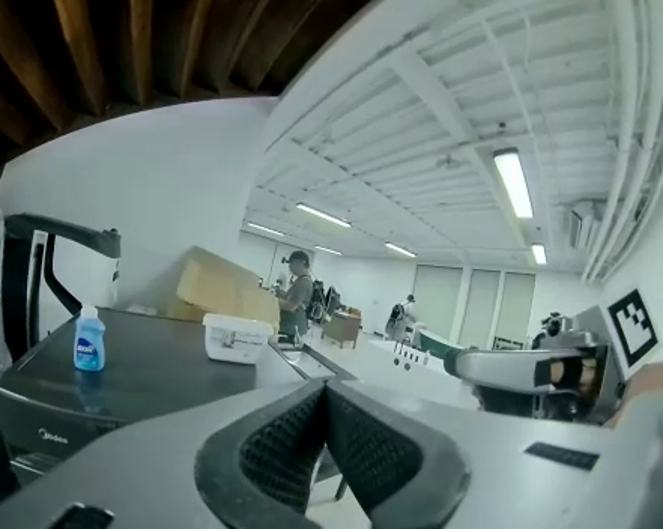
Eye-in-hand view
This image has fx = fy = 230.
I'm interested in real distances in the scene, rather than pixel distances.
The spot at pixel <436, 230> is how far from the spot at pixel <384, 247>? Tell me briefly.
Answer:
My estimate is 4.3 feet.
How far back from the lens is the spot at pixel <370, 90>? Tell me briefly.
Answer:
That's 5.2 feet.
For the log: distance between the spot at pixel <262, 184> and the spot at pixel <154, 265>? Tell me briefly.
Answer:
~10.4 feet
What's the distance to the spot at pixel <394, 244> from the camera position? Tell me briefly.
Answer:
Depth: 16.8 feet.
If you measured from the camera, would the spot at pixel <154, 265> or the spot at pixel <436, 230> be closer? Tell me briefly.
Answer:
The spot at pixel <154, 265> is closer.
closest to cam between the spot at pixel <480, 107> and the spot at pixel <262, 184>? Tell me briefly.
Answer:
The spot at pixel <480, 107>.
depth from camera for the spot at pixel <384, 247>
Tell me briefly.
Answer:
That's 17.4 feet.
